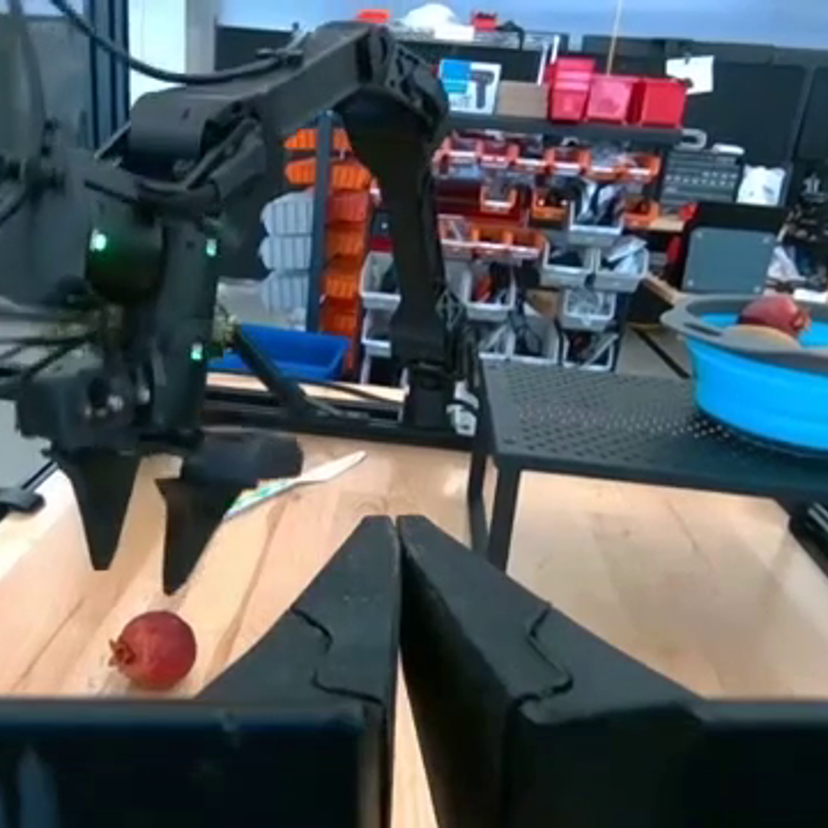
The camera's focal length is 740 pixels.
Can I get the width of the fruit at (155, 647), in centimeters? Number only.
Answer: 4.5
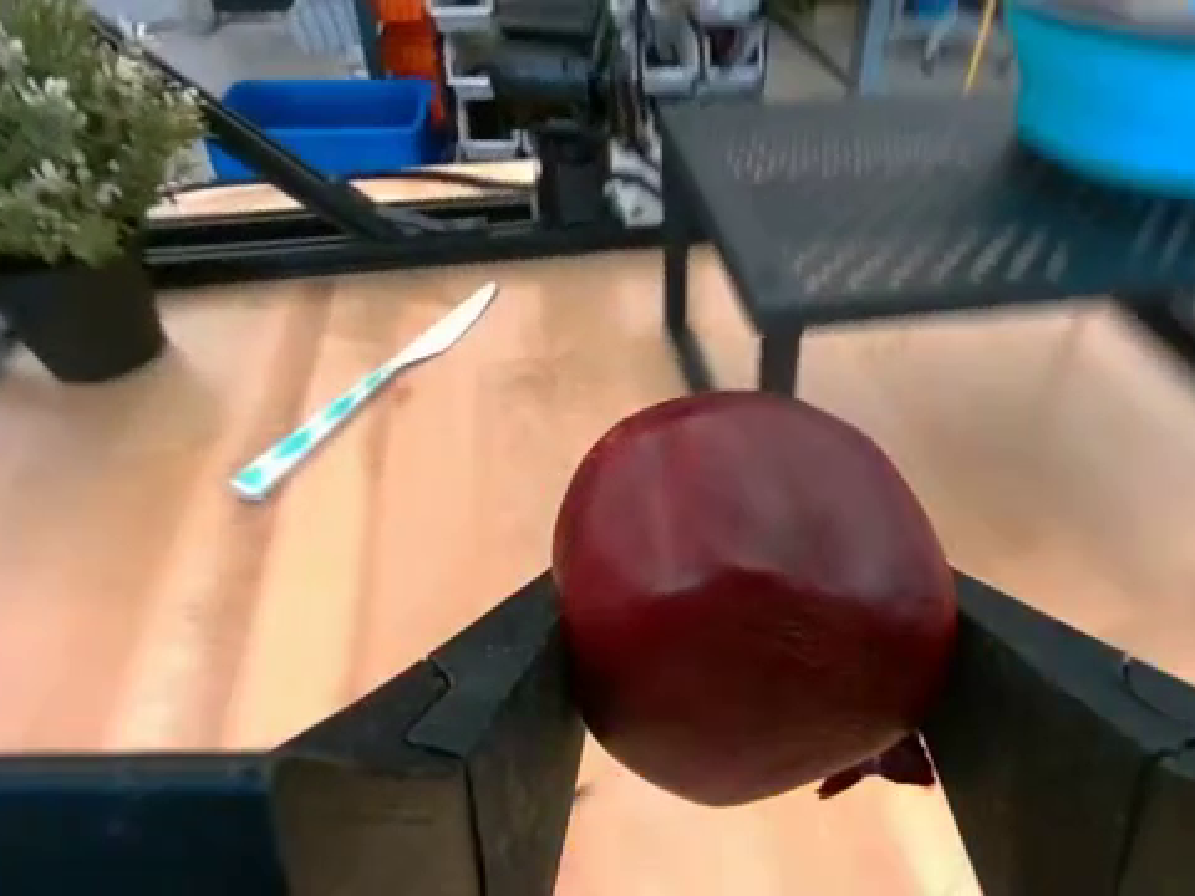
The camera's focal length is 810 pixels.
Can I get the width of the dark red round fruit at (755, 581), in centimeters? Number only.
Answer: 4.1
